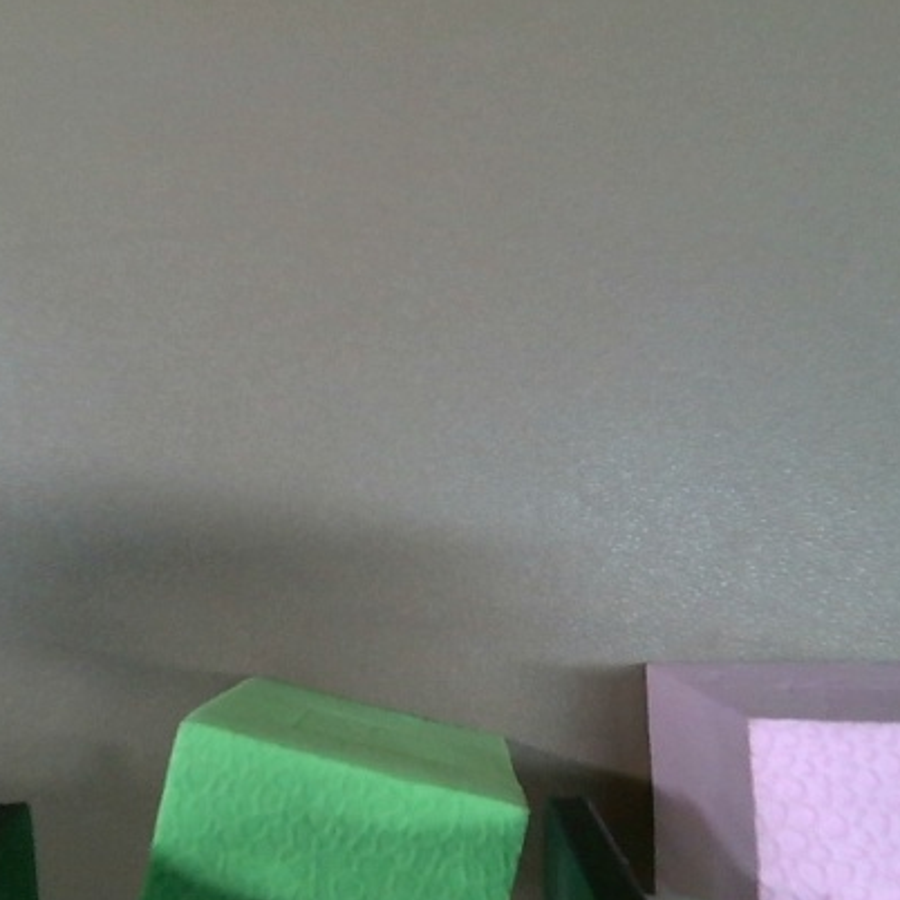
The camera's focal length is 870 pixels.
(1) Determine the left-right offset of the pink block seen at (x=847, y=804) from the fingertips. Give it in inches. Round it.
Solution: 3 in right
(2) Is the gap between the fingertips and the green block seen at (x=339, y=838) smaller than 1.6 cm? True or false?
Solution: false
